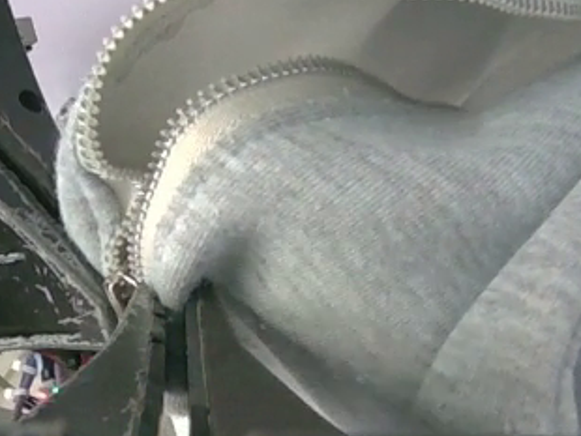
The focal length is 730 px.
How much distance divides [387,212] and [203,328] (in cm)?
3.8

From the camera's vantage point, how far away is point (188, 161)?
4.80 inches

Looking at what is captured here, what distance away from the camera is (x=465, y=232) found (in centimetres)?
13.3

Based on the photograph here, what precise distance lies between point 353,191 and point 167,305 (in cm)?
3.8

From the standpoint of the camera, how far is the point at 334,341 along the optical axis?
12.7cm

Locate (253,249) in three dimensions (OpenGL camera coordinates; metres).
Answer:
(-0.006, -0.005, -0.125)

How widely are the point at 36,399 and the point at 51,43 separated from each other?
1.165 feet

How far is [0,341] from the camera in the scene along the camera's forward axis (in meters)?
0.181

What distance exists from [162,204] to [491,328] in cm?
6.0

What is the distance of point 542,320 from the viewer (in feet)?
0.424

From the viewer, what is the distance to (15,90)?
208 millimetres

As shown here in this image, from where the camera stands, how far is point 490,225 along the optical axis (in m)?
0.135

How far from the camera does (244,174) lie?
12.1 cm

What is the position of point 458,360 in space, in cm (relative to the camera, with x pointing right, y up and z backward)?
(2.8, -2.4, -12.9)

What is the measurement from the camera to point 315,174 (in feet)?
0.410

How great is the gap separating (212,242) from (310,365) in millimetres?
28

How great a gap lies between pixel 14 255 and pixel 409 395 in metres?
0.100

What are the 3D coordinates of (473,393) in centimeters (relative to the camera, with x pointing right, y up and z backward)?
(3.0, -3.0, -12.8)
